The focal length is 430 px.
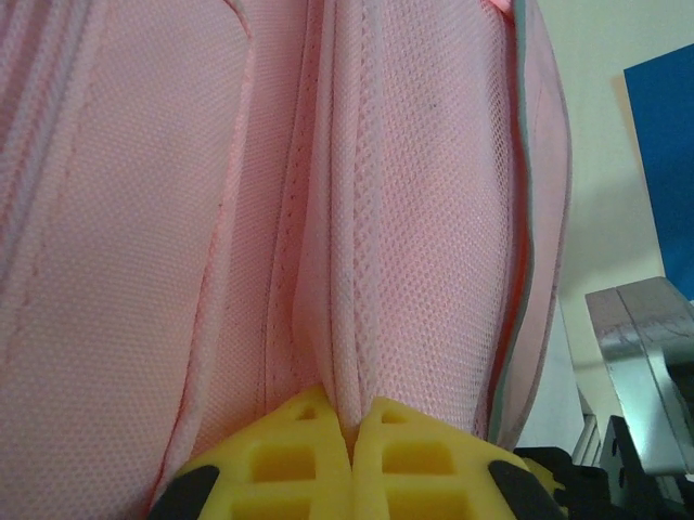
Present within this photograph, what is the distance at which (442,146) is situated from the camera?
0.329 feet

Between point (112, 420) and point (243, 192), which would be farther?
point (243, 192)

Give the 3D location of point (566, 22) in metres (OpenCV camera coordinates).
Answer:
(0.310, -0.336, 0.597)

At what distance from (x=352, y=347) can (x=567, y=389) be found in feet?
2.02

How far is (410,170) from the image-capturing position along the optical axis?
9.4cm

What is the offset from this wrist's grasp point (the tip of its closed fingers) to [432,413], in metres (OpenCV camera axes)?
(0.018, 0.000, 0.003)

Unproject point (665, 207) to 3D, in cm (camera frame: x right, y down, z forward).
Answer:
(42.9, -7.0, 56.9)

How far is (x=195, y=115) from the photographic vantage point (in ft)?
0.27

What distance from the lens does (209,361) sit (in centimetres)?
7.9

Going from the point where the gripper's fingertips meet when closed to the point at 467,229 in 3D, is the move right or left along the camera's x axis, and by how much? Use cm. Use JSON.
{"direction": "right", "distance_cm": 2.8}

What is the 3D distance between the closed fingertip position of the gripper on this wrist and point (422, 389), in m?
0.02

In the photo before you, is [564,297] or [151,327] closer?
[151,327]

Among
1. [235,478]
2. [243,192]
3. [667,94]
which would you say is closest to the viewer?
[235,478]

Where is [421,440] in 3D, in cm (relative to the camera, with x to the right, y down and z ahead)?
(1.2, 3.1, 7.2)

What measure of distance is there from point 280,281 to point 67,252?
0.136 feet

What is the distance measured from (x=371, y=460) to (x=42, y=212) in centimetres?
6.1

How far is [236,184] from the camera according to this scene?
0.09m

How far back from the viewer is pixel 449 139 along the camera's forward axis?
0.334 feet

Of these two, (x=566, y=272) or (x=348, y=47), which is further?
(x=566, y=272)

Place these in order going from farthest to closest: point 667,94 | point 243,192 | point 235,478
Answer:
point 667,94, point 243,192, point 235,478

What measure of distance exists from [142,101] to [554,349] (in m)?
0.60

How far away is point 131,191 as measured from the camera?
7.1cm

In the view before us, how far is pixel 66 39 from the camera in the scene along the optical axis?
65 mm

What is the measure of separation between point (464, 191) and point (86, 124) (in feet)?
0.26

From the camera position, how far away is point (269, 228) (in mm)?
95

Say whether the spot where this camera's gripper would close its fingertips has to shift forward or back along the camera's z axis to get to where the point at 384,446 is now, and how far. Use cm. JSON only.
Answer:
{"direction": "back", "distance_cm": 2.4}
